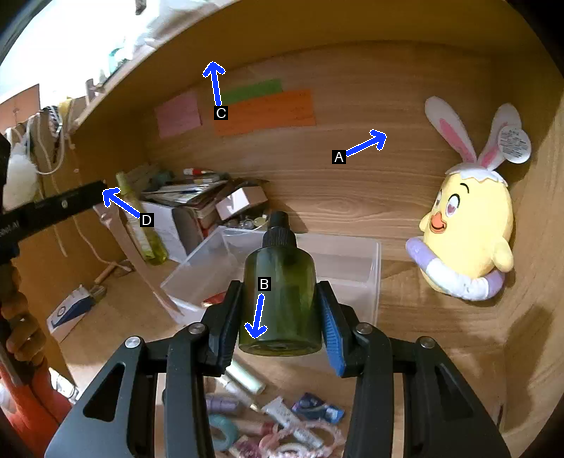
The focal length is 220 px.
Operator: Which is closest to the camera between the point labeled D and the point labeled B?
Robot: the point labeled B
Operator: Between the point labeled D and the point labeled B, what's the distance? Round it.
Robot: 15 cm
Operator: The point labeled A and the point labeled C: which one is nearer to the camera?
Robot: the point labeled C
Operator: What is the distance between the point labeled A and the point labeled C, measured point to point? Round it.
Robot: 28 cm
